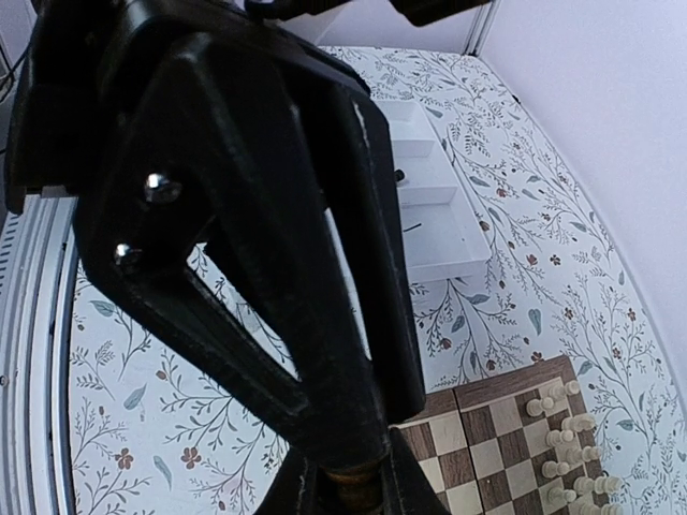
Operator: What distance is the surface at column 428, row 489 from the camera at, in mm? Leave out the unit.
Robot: 62
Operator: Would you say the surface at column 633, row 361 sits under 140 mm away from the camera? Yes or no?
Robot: no
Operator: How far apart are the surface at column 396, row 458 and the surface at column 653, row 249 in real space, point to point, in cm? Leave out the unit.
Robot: 55.4
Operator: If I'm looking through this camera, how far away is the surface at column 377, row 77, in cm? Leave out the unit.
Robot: 56.9
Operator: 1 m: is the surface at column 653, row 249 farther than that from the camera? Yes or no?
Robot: no
